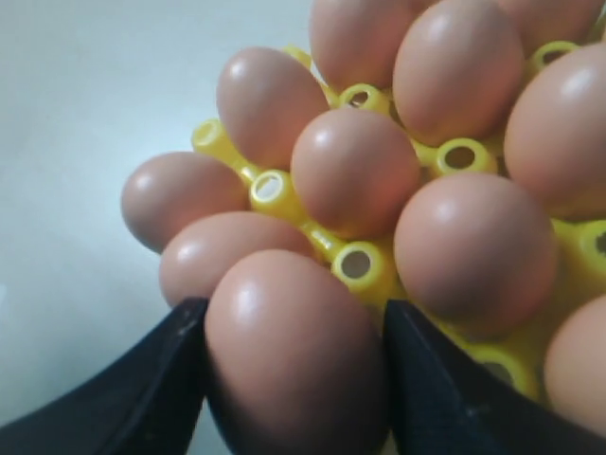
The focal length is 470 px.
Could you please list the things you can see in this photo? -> Brown eggs, a yellow tray, dark gripper fingers, a pale surface
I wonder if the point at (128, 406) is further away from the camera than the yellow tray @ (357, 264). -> No.
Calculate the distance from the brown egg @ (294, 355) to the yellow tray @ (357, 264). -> They're about 2.5 inches apart.
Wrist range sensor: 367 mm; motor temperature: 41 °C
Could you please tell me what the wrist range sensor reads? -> 367 mm
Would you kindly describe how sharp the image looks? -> The image looks somewhat soft and blurry.
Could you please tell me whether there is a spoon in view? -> No, there is no spoon in view.
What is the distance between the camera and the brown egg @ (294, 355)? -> The camera is 3.6 inches from the brown egg @ (294, 355).
